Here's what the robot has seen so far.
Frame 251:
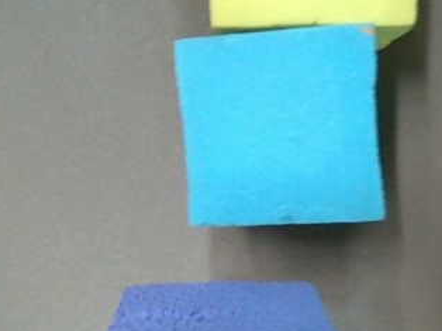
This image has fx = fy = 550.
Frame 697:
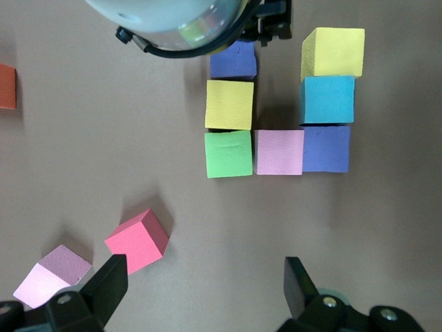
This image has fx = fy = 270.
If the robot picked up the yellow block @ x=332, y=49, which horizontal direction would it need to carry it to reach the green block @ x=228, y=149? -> Left.
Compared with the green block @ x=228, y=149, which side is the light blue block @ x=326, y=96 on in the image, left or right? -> Right.
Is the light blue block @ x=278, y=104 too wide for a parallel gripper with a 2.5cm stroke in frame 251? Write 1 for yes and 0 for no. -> 1
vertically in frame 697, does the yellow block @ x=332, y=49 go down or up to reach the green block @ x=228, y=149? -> Down.
